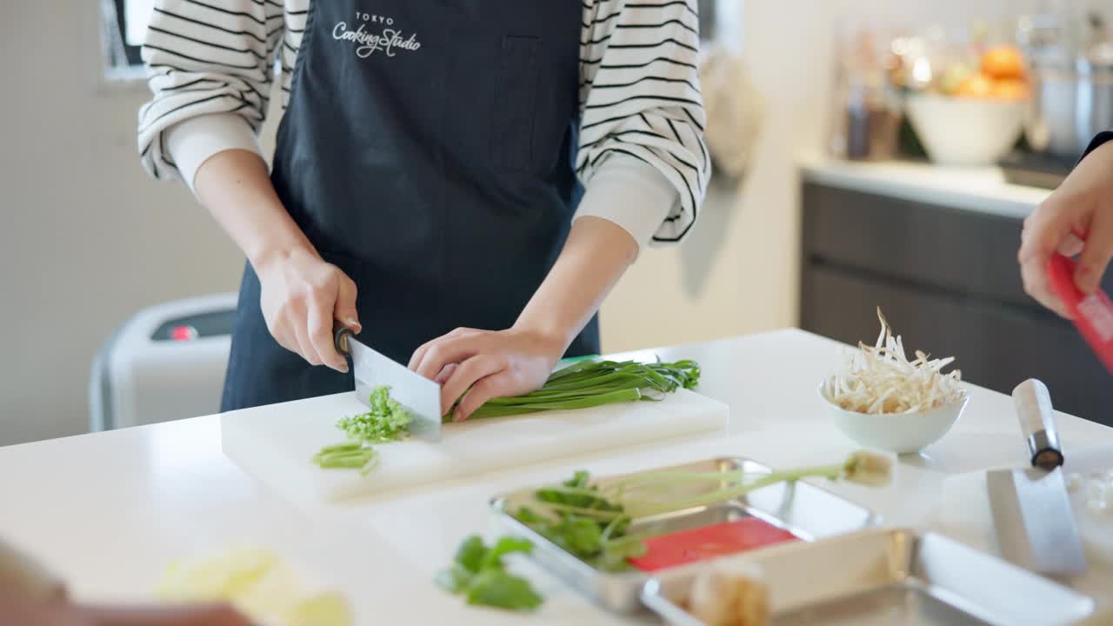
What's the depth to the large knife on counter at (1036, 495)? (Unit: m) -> around 1.408 m
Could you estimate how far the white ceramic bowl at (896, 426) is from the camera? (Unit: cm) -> around 154.9 cm
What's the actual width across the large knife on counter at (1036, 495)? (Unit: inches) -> around 2.2 in
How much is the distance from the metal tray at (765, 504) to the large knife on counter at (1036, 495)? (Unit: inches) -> around 8.0 in
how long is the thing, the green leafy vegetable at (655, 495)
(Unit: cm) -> around 27.8 cm
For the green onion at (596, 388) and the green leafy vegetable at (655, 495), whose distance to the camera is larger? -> the green onion
